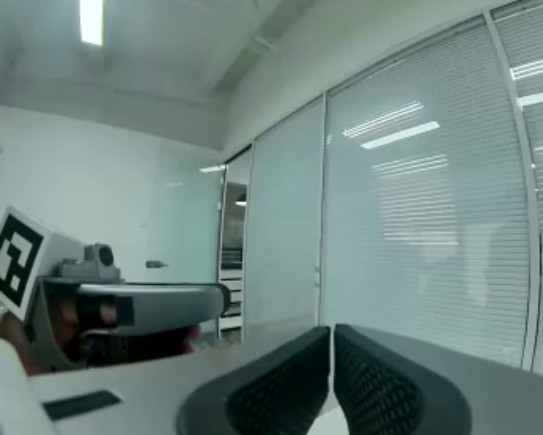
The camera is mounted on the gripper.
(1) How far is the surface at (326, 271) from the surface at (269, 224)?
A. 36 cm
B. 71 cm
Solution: B
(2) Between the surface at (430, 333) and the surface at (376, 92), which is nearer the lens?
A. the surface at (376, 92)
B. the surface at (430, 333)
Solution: B
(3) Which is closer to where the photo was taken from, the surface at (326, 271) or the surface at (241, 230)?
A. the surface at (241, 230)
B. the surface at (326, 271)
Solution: B
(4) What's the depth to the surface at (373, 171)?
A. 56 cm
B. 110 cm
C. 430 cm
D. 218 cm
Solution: B
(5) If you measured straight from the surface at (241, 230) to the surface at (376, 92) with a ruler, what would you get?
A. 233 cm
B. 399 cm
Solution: A
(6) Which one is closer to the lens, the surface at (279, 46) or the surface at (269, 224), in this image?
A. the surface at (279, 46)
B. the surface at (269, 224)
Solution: B
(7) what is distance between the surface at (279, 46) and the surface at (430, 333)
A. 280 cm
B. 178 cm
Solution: A
